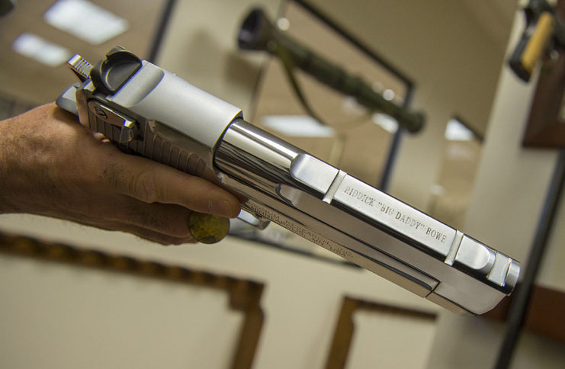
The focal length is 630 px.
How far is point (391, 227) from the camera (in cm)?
30.1
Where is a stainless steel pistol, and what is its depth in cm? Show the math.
Position in the image: (286, 181)
Edge pixels: (69, 62), (503, 295)
Apparent size = √((503 − 69)² + (295 − 62)²) = 493 px
True size ≈ 25.0 cm
Depth = focal length × true size / apparent size = 630 × 25.0 / 493 = 31.9 cm
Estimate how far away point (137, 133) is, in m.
0.339
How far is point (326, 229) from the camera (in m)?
0.317
